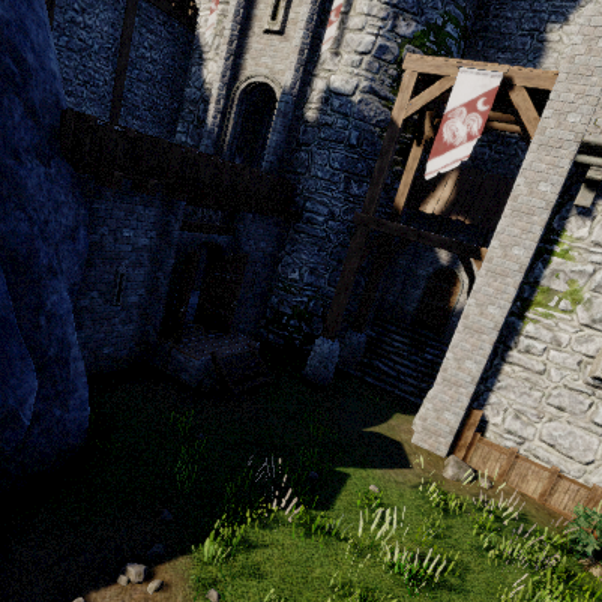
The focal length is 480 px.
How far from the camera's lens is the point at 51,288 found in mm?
8322

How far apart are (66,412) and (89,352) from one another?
3143 mm

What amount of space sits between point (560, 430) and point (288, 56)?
47.1ft

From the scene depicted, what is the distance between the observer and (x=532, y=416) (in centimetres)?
1238

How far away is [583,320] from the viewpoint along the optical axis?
38.8ft

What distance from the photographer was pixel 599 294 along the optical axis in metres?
11.7

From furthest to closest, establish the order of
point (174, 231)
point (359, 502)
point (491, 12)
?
point (491, 12), point (174, 231), point (359, 502)

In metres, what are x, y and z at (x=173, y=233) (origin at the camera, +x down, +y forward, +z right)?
(-1.67, 12.32, -3.31)

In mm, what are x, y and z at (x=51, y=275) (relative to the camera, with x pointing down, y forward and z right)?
(-419, 8367, -4455)

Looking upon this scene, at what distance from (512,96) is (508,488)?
9919mm

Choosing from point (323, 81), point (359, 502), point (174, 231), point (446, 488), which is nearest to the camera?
point (359, 502)

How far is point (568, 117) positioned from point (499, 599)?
1005cm

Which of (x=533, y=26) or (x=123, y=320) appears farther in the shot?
(x=533, y=26)

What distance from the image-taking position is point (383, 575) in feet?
25.1

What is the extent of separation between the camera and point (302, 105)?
56.0 ft

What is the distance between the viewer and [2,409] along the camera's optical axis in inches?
247

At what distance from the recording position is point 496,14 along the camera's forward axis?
18020 millimetres

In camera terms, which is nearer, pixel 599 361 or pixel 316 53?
pixel 599 361

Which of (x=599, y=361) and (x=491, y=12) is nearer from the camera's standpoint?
(x=599, y=361)

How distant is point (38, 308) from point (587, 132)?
11.8 metres

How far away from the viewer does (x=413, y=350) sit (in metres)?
18.6

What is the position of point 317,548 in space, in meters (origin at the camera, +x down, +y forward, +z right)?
(4.29, 7.94, 0.26)

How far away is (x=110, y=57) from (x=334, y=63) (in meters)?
7.79
